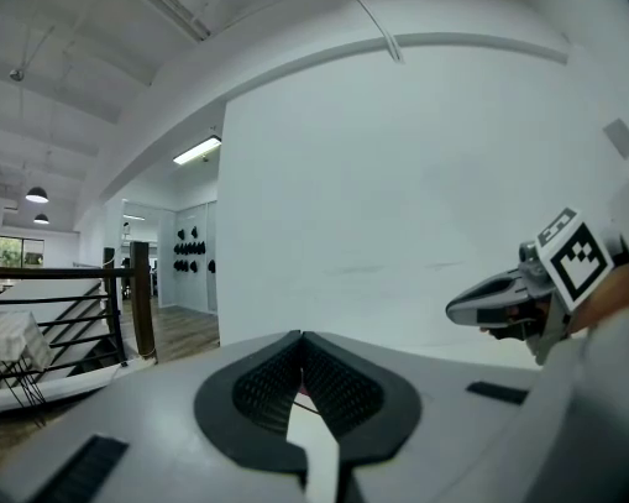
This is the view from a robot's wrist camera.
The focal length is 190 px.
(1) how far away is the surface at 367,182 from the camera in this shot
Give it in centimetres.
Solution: 68.1
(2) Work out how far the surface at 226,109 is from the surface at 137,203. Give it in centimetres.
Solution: 391.5
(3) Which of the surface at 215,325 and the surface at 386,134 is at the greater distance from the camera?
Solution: surface at 215,325
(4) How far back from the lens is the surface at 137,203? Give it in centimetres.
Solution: 302.6
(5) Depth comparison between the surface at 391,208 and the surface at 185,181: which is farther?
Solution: surface at 185,181
